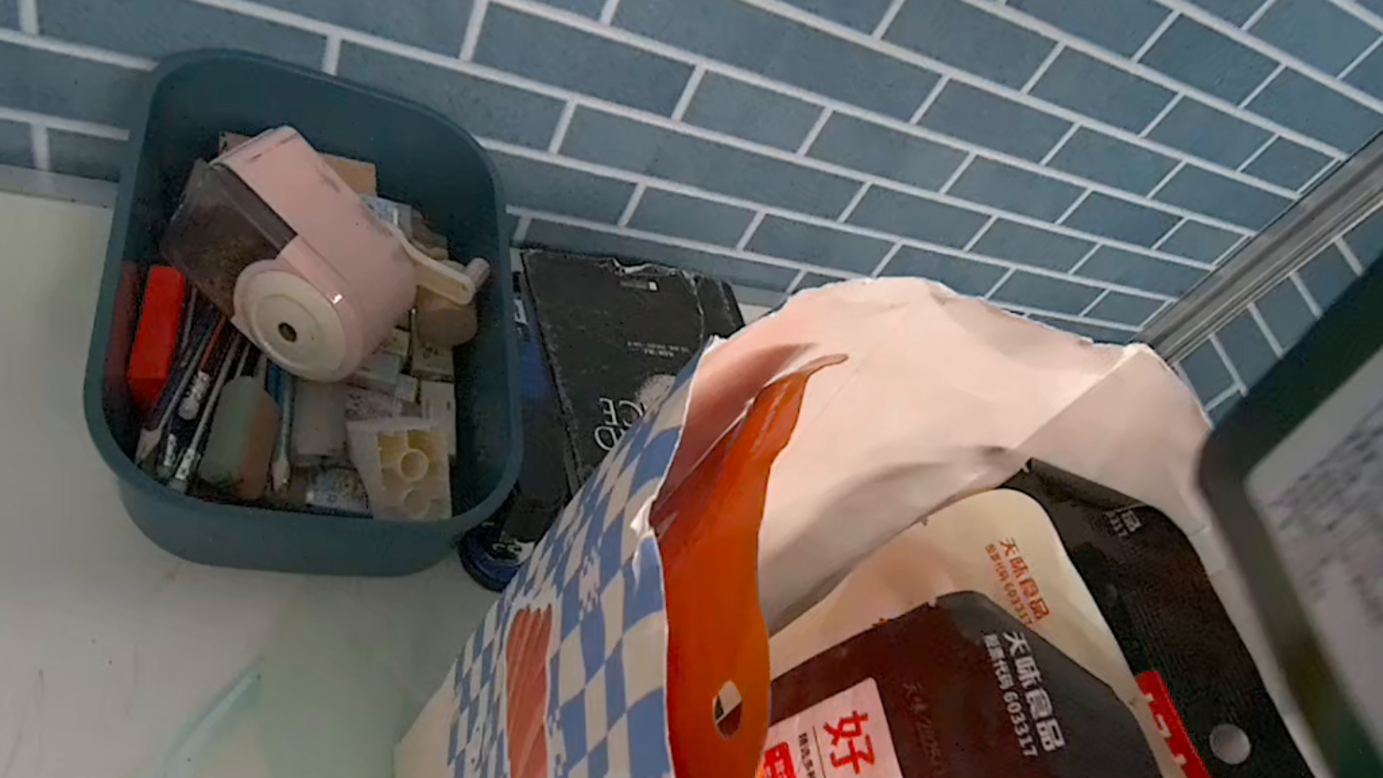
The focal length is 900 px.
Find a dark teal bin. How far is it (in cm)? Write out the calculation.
Pixel: (210, 95)
Opposite edges: (277, 570), (358, 86)
Apparent size = √((358 - 277)² + (570 - 86)²) = 491 px
Physical size ≈ 24.0 cm
Distance = focal length · physical size / apparent size = 900 · 24.0 / 491 = 44.0 cm
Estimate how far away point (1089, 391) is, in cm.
24.1
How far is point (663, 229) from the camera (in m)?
0.61
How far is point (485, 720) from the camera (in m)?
0.25
